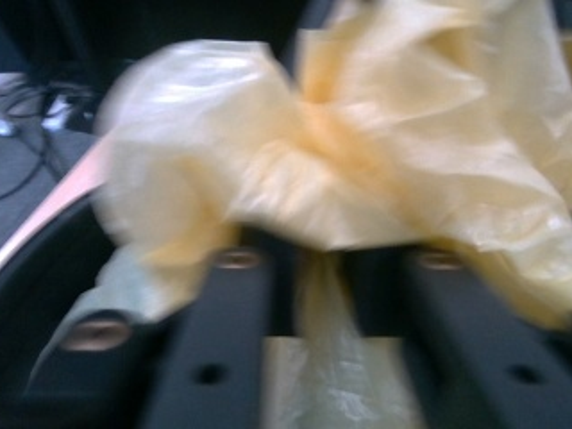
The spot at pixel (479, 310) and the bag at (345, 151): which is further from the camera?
The bag at (345, 151)
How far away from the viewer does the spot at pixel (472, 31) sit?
Around 8.4cm
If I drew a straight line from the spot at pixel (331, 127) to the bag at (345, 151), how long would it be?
Around 0.7cm
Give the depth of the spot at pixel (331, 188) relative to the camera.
Around 8.6cm
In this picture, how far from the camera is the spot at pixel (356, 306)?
Around 8.8cm
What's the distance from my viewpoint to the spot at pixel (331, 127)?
Around 9.2cm
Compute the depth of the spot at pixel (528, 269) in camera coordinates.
Around 8.0cm
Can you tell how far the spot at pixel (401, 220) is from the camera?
Around 8.6cm
